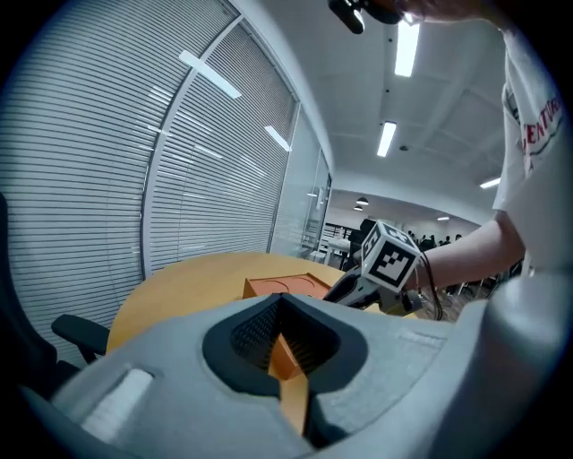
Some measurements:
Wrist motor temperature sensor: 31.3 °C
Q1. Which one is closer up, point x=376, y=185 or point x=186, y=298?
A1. Point x=186, y=298

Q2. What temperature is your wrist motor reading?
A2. 31.3 °C

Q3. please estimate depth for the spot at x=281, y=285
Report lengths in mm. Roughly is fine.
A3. 393 mm

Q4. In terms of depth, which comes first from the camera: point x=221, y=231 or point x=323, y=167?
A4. Point x=221, y=231

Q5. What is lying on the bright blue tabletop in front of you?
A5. The tabletop isn't blue but a yellowish wood colour, and a shallow orange-brown box-like object is on it.

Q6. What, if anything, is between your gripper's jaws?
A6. A thin orange-tan piece

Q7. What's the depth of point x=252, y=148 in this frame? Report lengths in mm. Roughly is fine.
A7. 909 mm

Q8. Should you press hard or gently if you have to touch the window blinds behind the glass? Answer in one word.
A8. Gently

